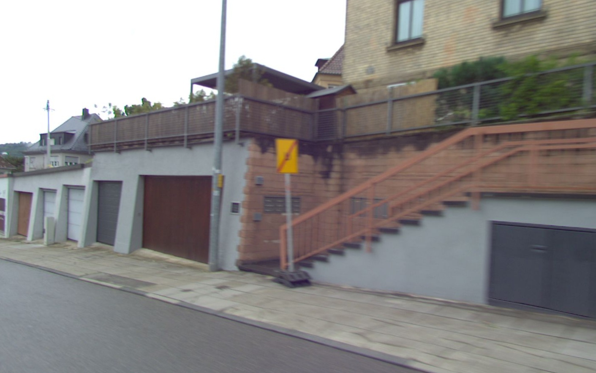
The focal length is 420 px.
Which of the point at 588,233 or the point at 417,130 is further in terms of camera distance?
the point at 417,130

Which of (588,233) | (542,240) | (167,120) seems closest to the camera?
(588,233)

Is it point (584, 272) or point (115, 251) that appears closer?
point (584, 272)

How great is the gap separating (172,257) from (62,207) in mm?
8346

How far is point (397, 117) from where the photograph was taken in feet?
33.2

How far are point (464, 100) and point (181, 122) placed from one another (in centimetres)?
700

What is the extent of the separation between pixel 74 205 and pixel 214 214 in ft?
33.7

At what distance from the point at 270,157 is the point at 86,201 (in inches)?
364

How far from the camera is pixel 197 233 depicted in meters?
11.2

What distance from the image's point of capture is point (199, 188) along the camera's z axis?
36.7 ft

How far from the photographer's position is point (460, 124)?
30.6 ft

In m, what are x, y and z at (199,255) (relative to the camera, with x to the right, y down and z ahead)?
(-2.62, 1.79, 11.14)

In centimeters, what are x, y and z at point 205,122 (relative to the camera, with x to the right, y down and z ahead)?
(-231, -156, 1050)

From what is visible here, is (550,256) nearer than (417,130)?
Yes

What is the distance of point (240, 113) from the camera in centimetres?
965

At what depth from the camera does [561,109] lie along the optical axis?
26.1 feet

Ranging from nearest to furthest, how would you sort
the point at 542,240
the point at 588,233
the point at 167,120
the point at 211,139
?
the point at 588,233 → the point at 542,240 → the point at 211,139 → the point at 167,120

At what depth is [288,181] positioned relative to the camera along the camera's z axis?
1026cm

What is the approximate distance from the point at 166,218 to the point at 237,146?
150 inches

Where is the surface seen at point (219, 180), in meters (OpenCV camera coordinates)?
(-1.79, -0.12, 9.55)

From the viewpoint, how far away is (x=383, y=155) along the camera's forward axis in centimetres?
1003

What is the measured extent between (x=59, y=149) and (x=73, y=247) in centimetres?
4681

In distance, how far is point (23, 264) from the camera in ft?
39.7
